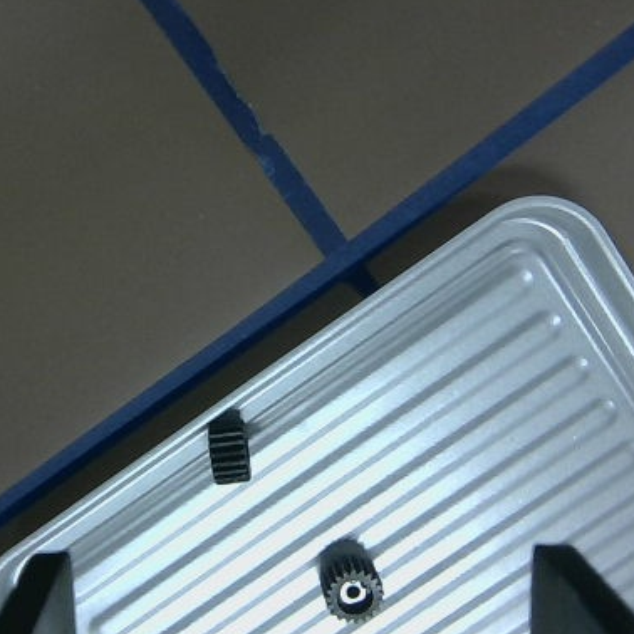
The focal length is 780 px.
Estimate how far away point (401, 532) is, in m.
0.287
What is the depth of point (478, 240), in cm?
27.1
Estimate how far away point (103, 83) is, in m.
0.260
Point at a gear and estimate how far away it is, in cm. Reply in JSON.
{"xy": [349, 581], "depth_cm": 27.7}
